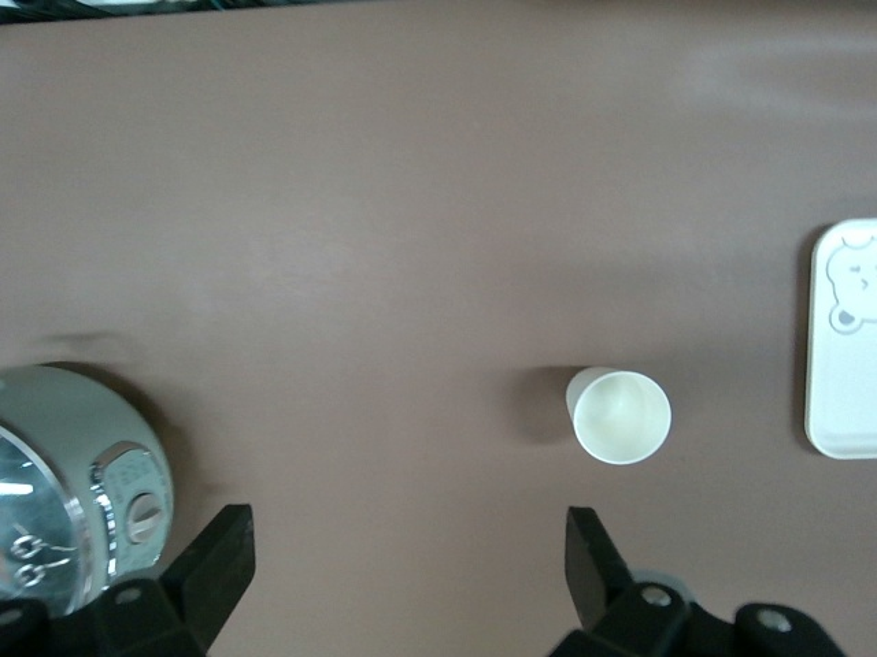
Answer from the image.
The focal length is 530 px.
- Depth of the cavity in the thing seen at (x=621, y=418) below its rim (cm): 8
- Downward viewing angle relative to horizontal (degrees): 84
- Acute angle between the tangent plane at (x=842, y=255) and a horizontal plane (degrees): 1
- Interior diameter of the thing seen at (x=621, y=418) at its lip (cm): 7
